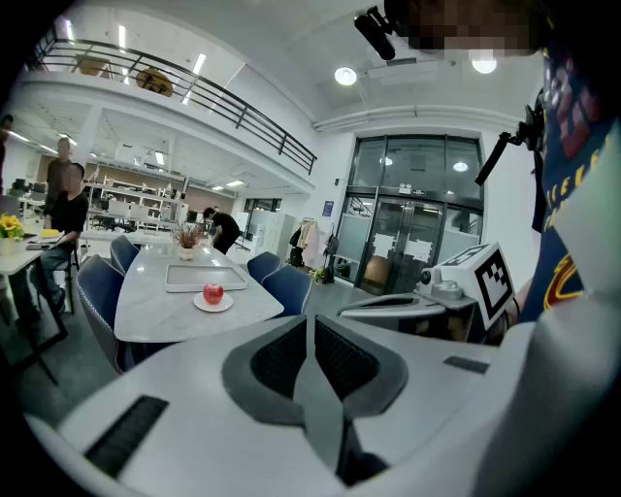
how far away is the surface at (x=363, y=207) from the camera in this shot
Use metres. Leave out the unit. 3.85
When you look at this picture and think about how far things are from the camera, which would you say is nearer, the surface at (x=283, y=293) or the surface at (x=405, y=184)? surface at (x=283, y=293)
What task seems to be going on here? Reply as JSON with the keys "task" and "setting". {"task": "a gripper is being moved near a table, possibly to pick something up", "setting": "a large open workspace with an upper railing"}
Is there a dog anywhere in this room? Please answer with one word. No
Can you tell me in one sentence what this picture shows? A wide-angle view over a gripper shows a bright, open workspace with a white table holding a red apple on a plate, blue chairs around it, and several people in the room.
distance from camera to the apple at (x=212, y=292)? Use metres. Leave out the unit. 0.49
